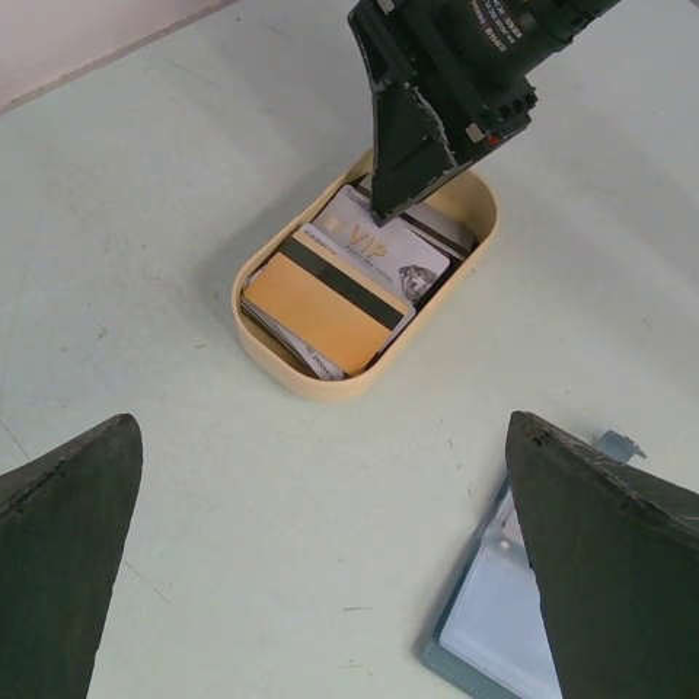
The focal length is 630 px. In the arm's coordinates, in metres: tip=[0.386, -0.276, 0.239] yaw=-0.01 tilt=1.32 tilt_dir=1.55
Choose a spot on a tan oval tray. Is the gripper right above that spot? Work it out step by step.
Tan oval tray: pixel (465, 200)
Where the gripper would land: (298, 550)
Gap right in the image ~ 0.108 m
Gap up in the image ~ 0.225 m
Image right, in the arm's axes = (cos(yaw), sin(yaw)) = (cos(-0.01), sin(-0.01)) = (1.000, -0.010)
Image up, in the arm's axes = (-sin(yaw), cos(yaw)) = (0.010, 1.000)
Move = gap right * image right + gap up * image up = 0.108 * (1.000, -0.010) + 0.225 * (0.010, 1.000) = (0.110, 0.224) m
Goal = tip + move = (0.386, -0.276) + (0.110, 0.224) = (0.496, -0.052) m
Distance to move = sqrt(0.110**2 + 0.224**2) = 0.250 m
Lined up (within 0.02 m)? 0.250 >= 0.02, so no
